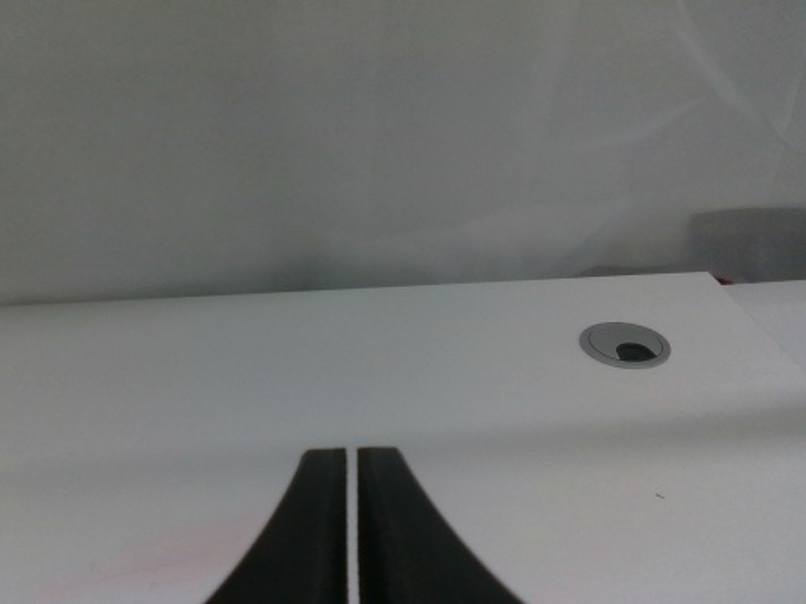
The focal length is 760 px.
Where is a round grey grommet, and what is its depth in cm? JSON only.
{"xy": [623, 344], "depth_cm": 51.4}
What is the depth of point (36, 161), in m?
0.551
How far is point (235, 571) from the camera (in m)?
0.083
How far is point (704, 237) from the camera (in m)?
0.647
